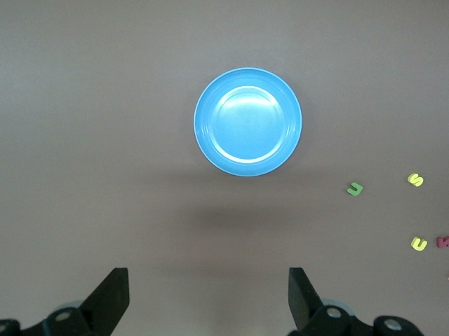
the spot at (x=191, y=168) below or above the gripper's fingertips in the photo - Above.
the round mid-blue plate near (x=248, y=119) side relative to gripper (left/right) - Right.
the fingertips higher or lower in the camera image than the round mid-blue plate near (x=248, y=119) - Lower.
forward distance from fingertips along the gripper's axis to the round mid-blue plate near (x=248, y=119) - 0.36 metres.
